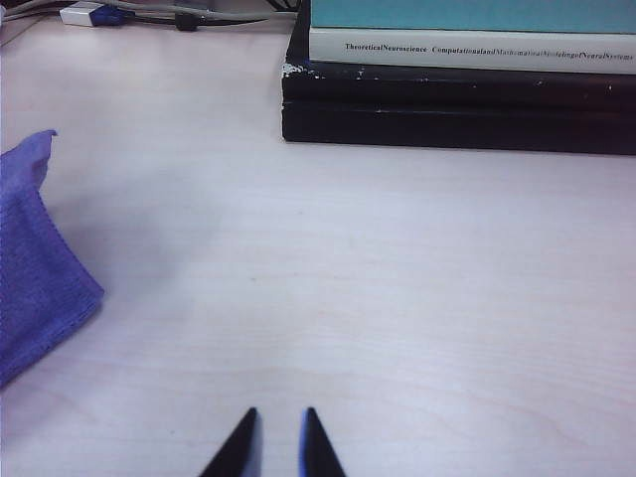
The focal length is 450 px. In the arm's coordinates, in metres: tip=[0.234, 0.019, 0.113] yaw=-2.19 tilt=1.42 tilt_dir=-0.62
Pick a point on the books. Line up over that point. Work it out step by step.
Books: pixel (456, 90)
Spot straight below the gripper: below the image
Error right in the image ≈ 0.097 m
Error up in the image ≈ 0.271 m
Image right, in the arm's axes = (cos(yaw), sin(yaw)) = (cos(-2.19), sin(-2.19)) = (-0.580, -0.814)
Image up, in the arm's axes = (-sin(yaw), cos(yaw)) = (0.814, -0.580)
Move = error right * image right + error up * image up = 0.097 * (-0.580, -0.814) + 0.271 * (0.814, -0.580) = (0.164, -0.236) m
New position = tip + move = (0.234, 0.019) + (0.164, -0.236) = (0.398, -0.217) m
Length of the move = sqrt(0.164^2 + (-0.236)^2) = 0.287 m
Lined up to begin with (within 0.02 m)? 0.287 >= 0.02, so no
